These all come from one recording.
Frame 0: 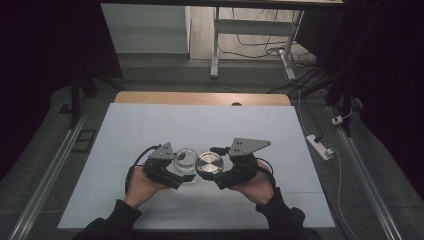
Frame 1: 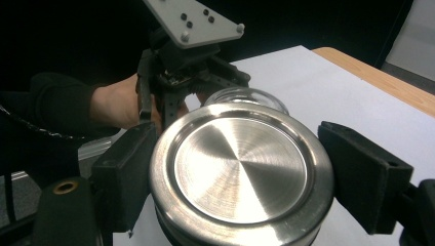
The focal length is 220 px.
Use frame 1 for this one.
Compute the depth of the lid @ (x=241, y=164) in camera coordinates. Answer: 8.1 centimeters
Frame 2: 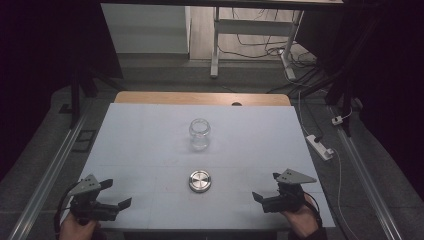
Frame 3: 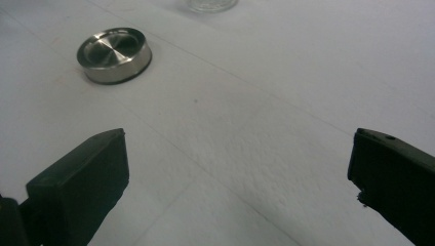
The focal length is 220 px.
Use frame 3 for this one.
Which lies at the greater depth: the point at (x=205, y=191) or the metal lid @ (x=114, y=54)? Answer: the metal lid @ (x=114, y=54)
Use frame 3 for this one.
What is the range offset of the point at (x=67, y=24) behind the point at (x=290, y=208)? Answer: 15.0 centimeters
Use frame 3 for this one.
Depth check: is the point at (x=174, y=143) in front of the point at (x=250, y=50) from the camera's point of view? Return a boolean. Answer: true
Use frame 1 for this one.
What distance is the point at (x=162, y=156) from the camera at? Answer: 8.0 centimeters
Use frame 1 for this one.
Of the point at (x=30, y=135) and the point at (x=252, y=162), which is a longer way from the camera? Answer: the point at (x=30, y=135)
